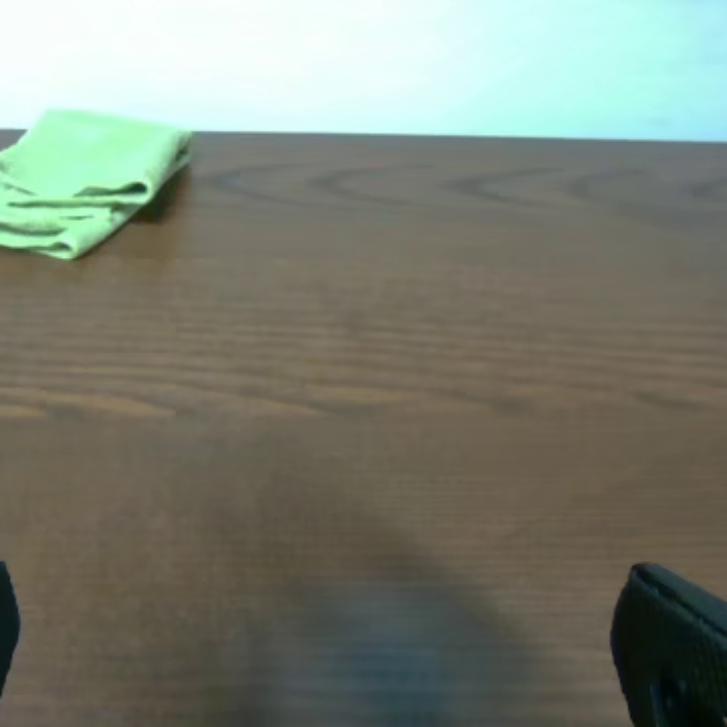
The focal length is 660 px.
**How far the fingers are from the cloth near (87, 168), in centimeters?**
42.4 centimeters.

